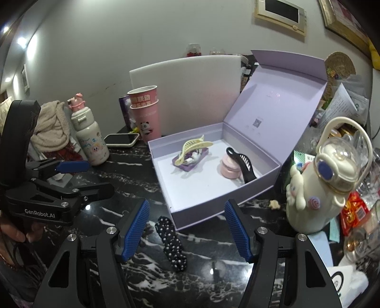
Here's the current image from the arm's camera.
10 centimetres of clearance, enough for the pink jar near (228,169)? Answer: yep
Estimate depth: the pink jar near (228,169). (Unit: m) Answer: 0.299
